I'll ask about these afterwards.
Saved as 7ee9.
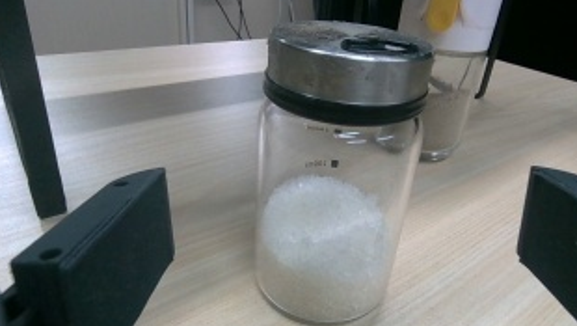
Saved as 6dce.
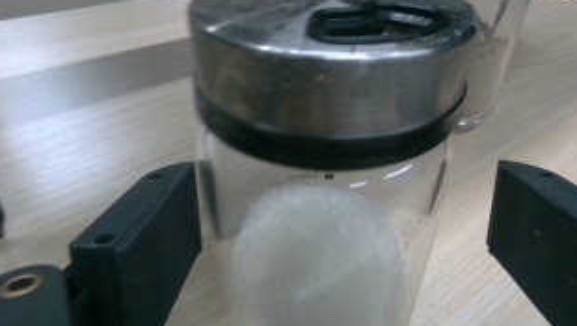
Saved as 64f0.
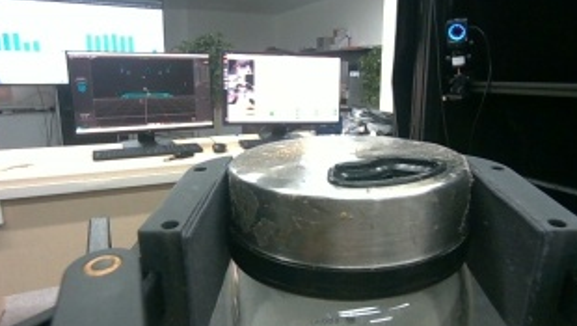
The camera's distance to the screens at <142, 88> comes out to 166 centimeters.
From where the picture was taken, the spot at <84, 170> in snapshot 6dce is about 26 centimeters away.
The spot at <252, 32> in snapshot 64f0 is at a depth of 581 centimeters.
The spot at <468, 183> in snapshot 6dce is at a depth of 25 centimeters.
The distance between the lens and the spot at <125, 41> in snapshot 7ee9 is 138 centimeters.
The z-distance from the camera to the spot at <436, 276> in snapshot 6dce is 20 centimeters.
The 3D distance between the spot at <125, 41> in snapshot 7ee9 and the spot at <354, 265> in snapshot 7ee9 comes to 142 centimeters.
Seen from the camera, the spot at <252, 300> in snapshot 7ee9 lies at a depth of 17 centimeters.
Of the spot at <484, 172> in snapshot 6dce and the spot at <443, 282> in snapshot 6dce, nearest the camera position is the spot at <443, 282> in snapshot 6dce.
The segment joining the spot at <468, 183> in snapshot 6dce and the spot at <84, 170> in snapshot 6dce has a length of 24 centimeters.
